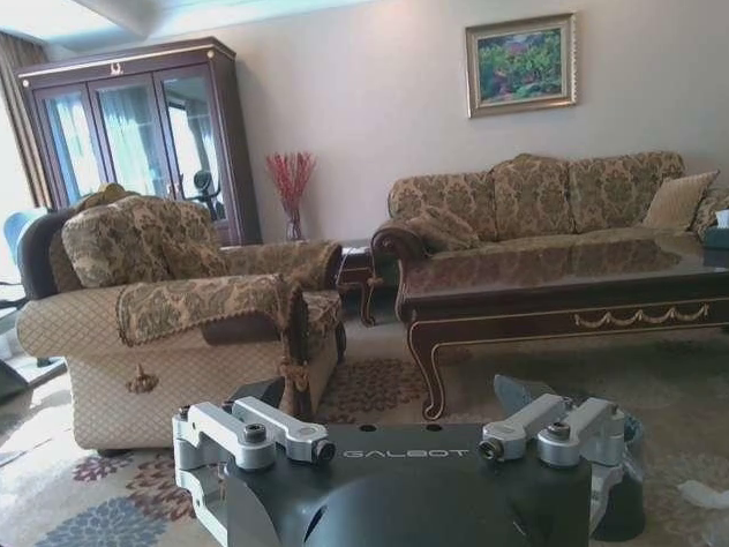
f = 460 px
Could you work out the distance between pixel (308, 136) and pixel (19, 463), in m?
2.78
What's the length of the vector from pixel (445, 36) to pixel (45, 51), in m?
3.22
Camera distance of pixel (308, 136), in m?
3.66
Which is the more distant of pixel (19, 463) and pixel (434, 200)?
pixel (434, 200)
